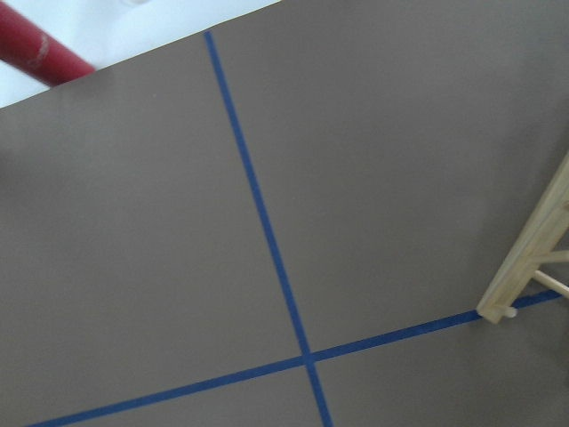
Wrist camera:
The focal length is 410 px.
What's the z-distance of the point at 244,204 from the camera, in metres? About 0.469 metres.
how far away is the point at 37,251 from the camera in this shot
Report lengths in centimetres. It's roughly 50.4 centimetres from the lens.
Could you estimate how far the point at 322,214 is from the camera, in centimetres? I'd say 45.4 centimetres.
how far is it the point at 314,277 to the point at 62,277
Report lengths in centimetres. The distance is about 30.3 centimetres.
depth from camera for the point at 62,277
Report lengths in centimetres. I'd estimate 49.6 centimetres.
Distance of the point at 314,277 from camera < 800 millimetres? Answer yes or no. Yes
